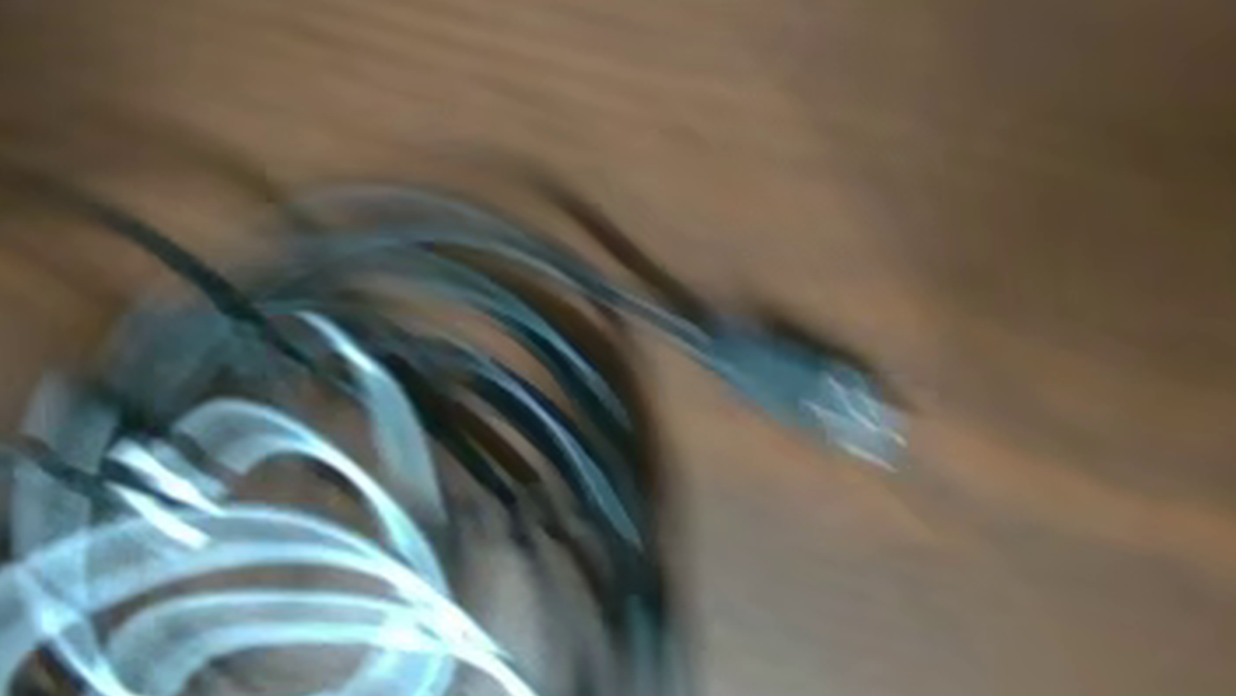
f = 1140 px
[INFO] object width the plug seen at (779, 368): 1.9cm
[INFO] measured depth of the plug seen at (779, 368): 24.8cm
